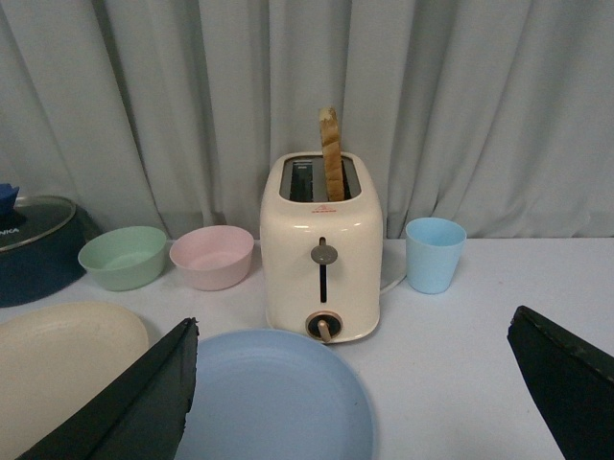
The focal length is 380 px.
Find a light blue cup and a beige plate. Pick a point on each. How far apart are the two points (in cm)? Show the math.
Light blue cup: at (423, 249), depth: about 47.5 cm
Beige plate: at (62, 352), depth: about 42.9 cm
Difference in the image plane: about 43.7 cm
Depth difference = 47.5 - 42.9 = 4.6 cm
Distance = sqrt(difference in the image plane^2 + depth difference^2) = sqrt(43.7^2 + 4.6^2) = 43.9 cm
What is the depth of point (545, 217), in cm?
59.4
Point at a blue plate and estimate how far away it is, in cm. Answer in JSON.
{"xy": [275, 395], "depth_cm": 37.5}
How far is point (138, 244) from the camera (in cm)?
59.3
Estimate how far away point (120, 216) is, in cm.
60.3
